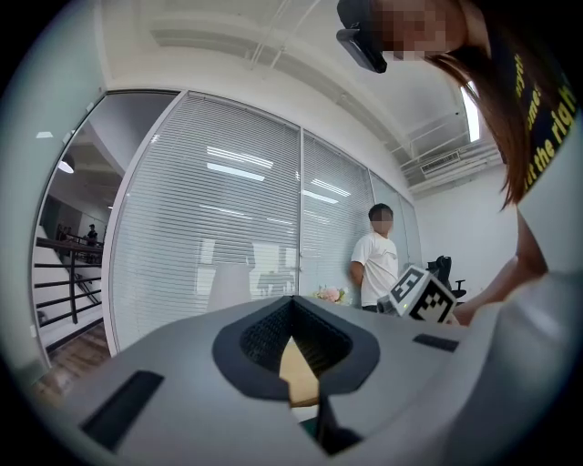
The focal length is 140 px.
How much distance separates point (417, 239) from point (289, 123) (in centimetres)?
332.3

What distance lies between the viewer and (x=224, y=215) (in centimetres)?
70.3

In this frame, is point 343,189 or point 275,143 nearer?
point 275,143

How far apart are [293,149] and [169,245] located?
1.087 metres

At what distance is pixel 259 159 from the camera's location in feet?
2.845

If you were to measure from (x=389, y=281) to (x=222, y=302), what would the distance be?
1.113m

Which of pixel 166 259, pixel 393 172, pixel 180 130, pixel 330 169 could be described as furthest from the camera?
pixel 393 172

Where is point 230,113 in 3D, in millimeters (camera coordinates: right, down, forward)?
(-482, -910, 806)

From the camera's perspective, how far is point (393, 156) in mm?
2605

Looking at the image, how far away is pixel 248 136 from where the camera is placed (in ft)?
2.802

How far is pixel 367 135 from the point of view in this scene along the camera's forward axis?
202.1 centimetres

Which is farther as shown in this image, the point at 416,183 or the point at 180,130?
the point at 416,183

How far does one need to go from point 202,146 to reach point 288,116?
0.901m

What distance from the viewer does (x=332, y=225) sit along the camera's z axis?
1084mm

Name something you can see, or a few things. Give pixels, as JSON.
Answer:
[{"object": "tabletop", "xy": [298, 374]}]

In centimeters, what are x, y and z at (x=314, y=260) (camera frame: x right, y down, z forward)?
(15.3, 20.5, 93.7)

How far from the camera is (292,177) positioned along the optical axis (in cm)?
98.0

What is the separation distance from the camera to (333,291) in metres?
0.511
